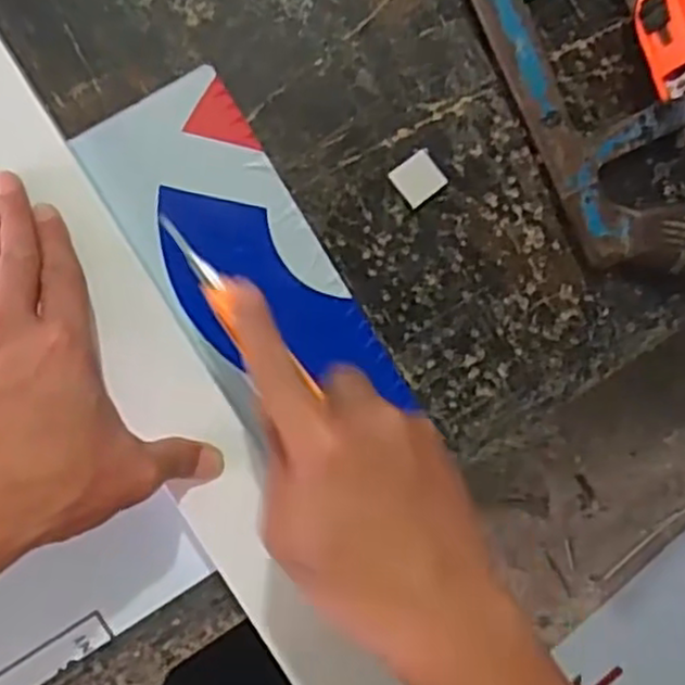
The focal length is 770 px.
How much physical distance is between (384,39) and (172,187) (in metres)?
0.15

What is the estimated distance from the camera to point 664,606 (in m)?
1.29

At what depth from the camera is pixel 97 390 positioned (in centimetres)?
34.4

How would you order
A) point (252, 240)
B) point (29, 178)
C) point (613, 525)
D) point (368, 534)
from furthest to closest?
point (613, 525)
point (252, 240)
point (29, 178)
point (368, 534)

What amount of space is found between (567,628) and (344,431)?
47.11 inches

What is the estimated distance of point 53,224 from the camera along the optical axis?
0.39 meters

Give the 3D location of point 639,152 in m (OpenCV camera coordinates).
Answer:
(0.184, -0.117, 0.471)

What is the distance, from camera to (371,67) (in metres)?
0.45

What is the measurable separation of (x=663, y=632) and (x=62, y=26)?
4.103ft

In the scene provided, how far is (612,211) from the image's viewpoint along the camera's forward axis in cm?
46.0

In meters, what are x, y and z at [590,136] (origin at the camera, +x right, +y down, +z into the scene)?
(0.150, -0.125, 0.462)

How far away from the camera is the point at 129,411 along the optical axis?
1.334ft

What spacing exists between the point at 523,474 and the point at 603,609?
0.28m

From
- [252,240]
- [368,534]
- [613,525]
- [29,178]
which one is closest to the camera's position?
[368,534]

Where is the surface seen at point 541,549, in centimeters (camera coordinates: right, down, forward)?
(34.2, 35.6, 133.3)

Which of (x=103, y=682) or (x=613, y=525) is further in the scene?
(x=613, y=525)

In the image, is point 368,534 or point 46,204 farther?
point 46,204

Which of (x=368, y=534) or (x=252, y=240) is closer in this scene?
(x=368, y=534)

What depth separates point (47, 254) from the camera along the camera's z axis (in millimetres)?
378

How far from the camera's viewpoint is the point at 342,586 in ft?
0.97

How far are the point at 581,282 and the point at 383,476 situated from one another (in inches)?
9.02

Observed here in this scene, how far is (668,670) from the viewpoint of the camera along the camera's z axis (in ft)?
3.94

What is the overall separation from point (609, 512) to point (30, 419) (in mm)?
1208
